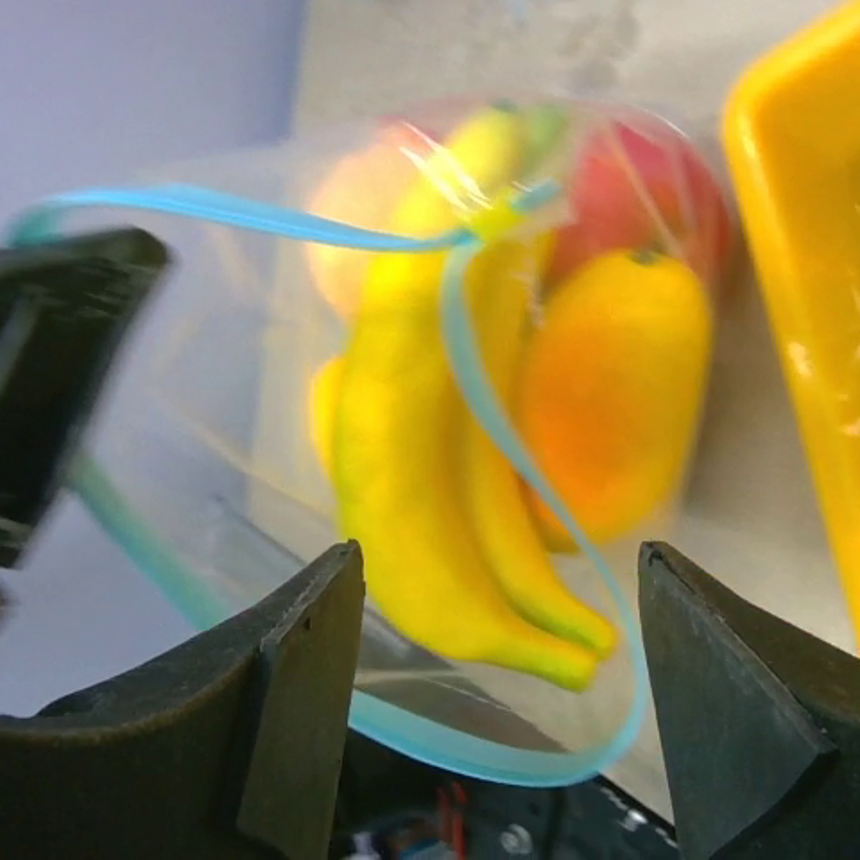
**Question:** How much further along its pointing direction must the tool tip go to reach the level of the yellow banana at x=430, y=581 (inches)?
**Answer:** Approx. 1.5 inches.

**Question:** Robot, how far are your fingertips from the bag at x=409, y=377 (inches)?
**Answer:** Approx. 3.0 inches.

**Question:** For alignment with the yellow banana at x=430, y=581, what lateral step should the arm take (inches)?
**Answer:** Left: 0.8 inches.

